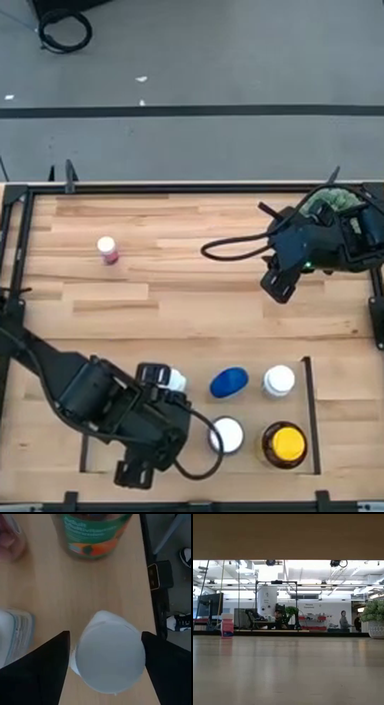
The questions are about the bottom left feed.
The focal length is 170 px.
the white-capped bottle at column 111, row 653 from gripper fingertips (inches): 0.7
